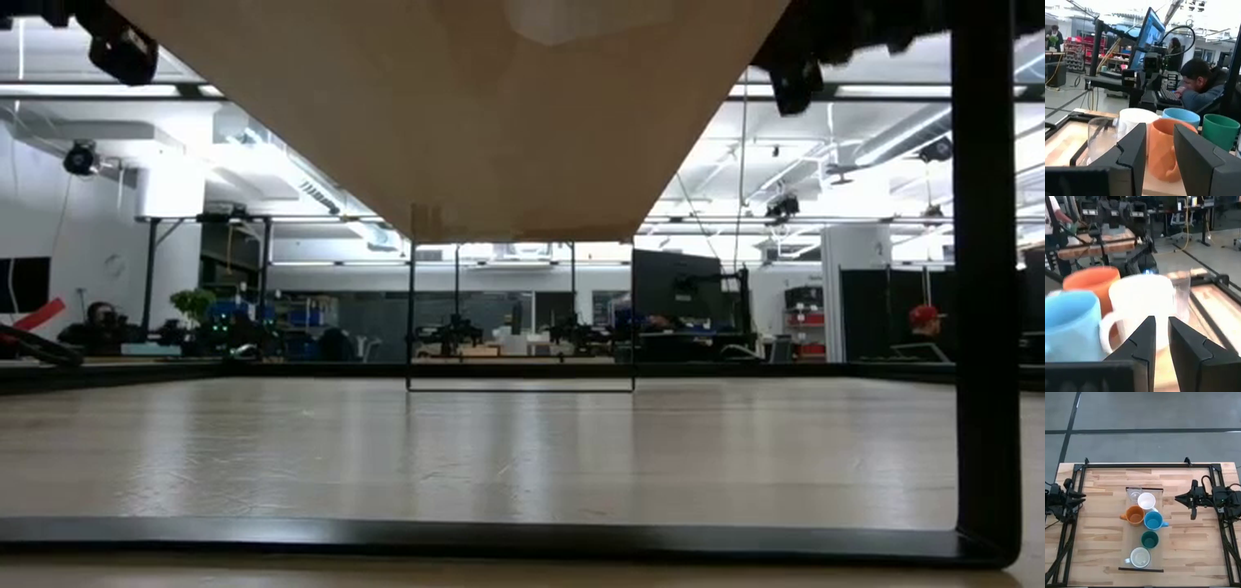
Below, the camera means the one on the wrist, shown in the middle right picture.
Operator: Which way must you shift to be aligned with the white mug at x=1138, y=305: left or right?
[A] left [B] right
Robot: [A]
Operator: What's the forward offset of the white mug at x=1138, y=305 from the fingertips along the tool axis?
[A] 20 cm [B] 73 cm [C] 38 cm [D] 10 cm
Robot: [D]
